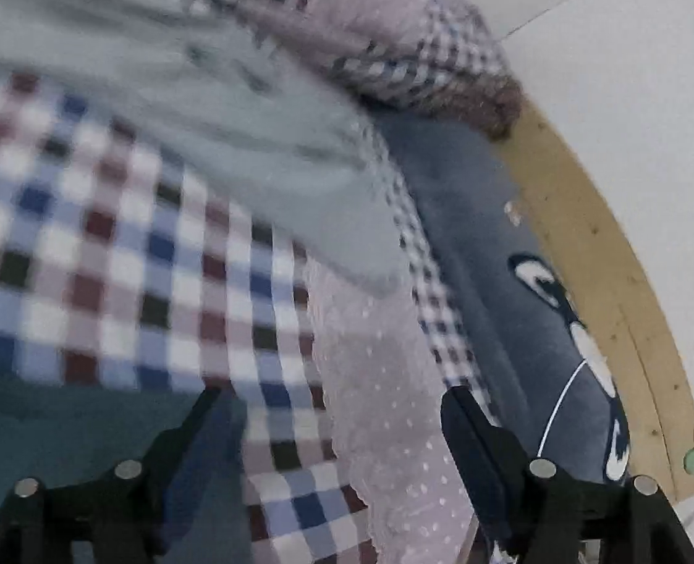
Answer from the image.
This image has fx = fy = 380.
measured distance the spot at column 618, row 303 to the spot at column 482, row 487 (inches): 35
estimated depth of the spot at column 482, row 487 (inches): 3
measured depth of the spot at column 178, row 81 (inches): 13
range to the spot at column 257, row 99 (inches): 16
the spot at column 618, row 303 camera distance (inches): 28
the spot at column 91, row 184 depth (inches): 9
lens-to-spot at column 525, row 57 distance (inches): 42
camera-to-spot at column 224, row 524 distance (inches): 7
